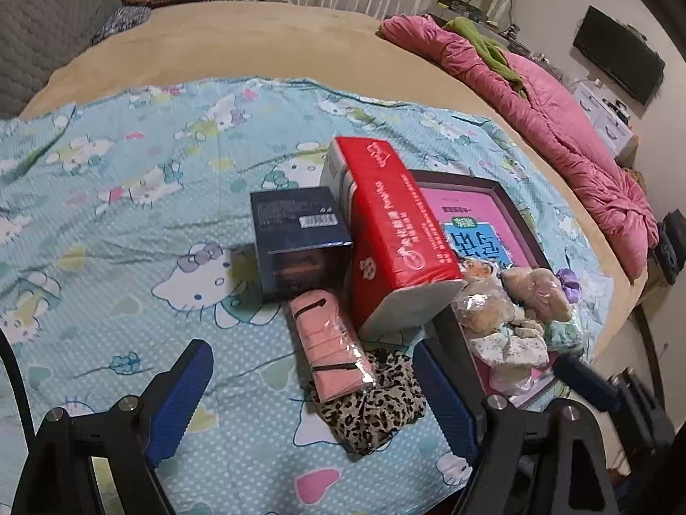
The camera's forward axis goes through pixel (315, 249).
pos of the pink pouch relative to cam, x right, y down, z forward, in cm -> (1.9, 7.6, 20.7)
